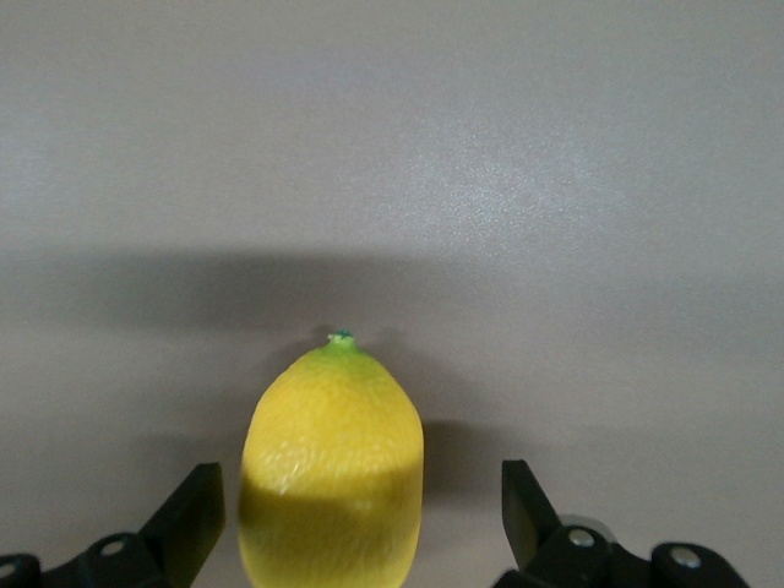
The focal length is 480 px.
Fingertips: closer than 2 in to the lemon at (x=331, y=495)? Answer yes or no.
yes
